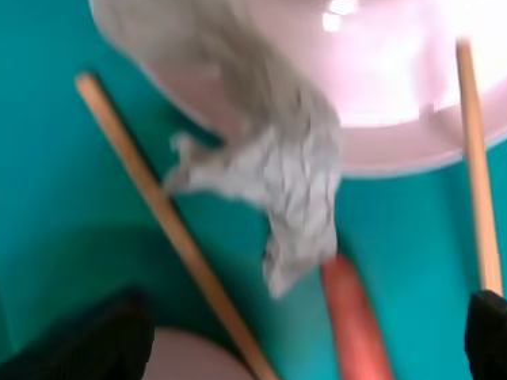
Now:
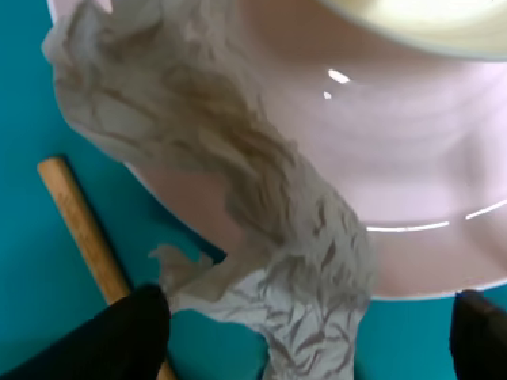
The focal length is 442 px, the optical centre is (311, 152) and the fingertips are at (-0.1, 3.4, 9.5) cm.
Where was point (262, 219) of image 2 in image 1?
[250, 99]
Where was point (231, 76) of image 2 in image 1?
out of view
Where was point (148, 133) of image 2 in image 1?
[162, 37]
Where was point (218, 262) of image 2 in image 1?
[223, 144]
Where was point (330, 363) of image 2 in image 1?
[315, 223]
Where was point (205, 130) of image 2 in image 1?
[208, 38]
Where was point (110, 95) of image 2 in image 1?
[133, 9]
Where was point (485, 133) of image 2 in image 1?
[444, 39]
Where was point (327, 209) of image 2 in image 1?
[303, 94]
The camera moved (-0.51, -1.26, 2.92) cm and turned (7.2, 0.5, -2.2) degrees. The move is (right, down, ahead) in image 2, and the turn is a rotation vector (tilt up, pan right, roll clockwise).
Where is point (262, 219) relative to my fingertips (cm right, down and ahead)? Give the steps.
In image 1: (250, 99)
Lens distortion: small
Without the rotation = (250, 99) rotated by (-7.2, -0.5, 2.2) degrees = (248, 152)
Parallax in y = 152 − 219 = -67 px
Pixels from centre = 152 − 152 = 0 px
Depth = (focal length × move down − pixels from centre × move ahead) / parallax = (442 × (-1.26) − 0 × 2.92) / (-67) = (-556.92 − 0) / (-67) = -556.92 / (-67) = 8.3 cm
Right of the camera = (x − centre x) × depth / focal length = (262 − 311) × 8.3 / 442 = -0.9 cm
Down from the camera = (y − centre y) × depth / focal length = (219 − 152) × 8.3 / 442 = 1.3 cm
Offset = (right, down, depth) − fingertips = (-0.9, 1.3, 8.3) − (-0.1, 3.4, 9.5) = (-0.8, -2.1, -1.2) cm
Between the fingers? no
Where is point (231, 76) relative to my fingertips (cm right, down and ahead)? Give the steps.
In image 1: out of view, so can't triangulate
Depth ≈ 8.2 cm
Right of the camera = (x − centre x) × depth / focal length = (231 − 311) × 8.2 / 442 = -1.5 cm
Down from the camera = (y − centre y) × depth / focal length = (76 − 152) × 8.2 / 442 = -1.4 cm
Offset = (right, down, depth) − fingertips = (-1.5, -1.4, 8.2) − (-0.1, 3.4, 9.5) = (-1.4, -4.8, -1.3) cm
Between the fingers? no
